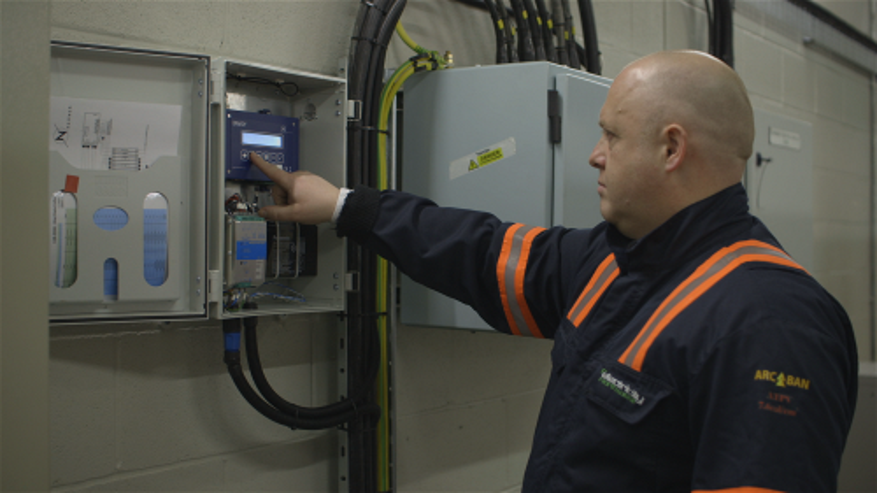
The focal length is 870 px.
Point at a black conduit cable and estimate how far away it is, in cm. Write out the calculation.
Position in the image: (255, 397)
Opposite edges: (223, 332), (323, 428)
Size in the image = √((323 − 223)² + (428 − 332)²) = 139 px
True size ≈ 26.1 cm
Depth = focal length × true size / size in the image = 870 × 26.1 / 139 = 163.4 cm
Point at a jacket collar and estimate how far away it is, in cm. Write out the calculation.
Position in the image: (684, 232)
Opposite edges: (616, 262), (748, 206)
Size in the image = √((748 − 616)² + (262 − 206)²) = 143 px
True size ≈ 21.8 cm
Depth = focal length × true size / size in the image = 870 × 21.8 / 143 = 132.6 cm
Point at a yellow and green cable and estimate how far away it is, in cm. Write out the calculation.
Position in the image: (383, 185)
Opposite edges: (379, 486), (400, 23)
Size in the image = √((400 − 379)² + (486 − 23)²) = 463 px
True size ≈ 97.9 cm
Depth = focal length × true size / size in the image = 870 × 97.9 / 463 = 184.0 cm
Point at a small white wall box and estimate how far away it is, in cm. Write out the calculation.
Position in the image: (185, 186)
Opposite edges: (51, 144), (342, 242)
Size in the image = √((342 − 51)² + (242 − 144)²) = 307 px
True size ≈ 55.1 cm
Depth = focal length × true size / size in the image = 870 × 55.1 / 307 = 156.1 cm
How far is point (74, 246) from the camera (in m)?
1.486
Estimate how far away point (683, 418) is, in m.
1.244
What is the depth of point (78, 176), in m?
1.481
